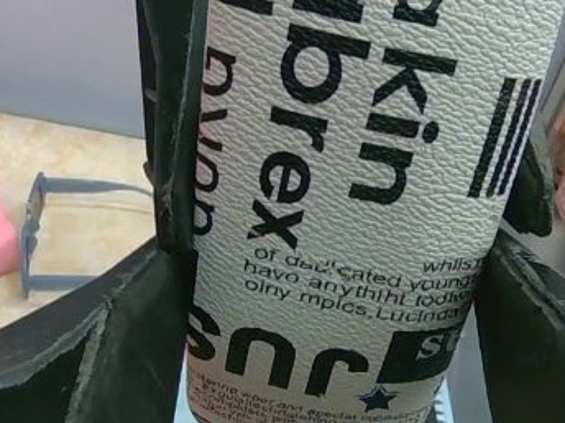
Pixel 168,341 — depth in millimetres? Answer: Roughly 124 millimeters.
Work out which of pixel 135,135 and pixel 457,248 is closer to the camera. Answer: Pixel 457,248.
Is pixel 238,304 less than 300 millimeters away from where the picture was taken? (yes/no) Answer: Yes.
For this image, is the camera closer to pixel 92,366 or not, when compared with pixel 367,384? (yes/no) Answer: Yes.
What's the camera's distance to pixel 55,418 in millimetres? Answer: Roughly 78 millimeters.
Between pixel 168,341 and pixel 92,366, what's the distance in millimetres? Answer: Roughly 36 millimeters.
